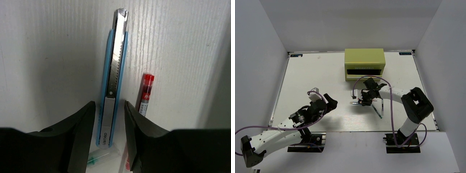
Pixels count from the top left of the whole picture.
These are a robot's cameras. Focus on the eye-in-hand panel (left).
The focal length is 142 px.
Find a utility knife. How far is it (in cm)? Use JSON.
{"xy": [114, 83], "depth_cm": 14.0}
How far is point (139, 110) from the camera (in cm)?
14.8
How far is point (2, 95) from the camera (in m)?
0.14
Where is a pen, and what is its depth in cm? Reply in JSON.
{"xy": [145, 94], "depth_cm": 14.2}
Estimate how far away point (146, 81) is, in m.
0.14
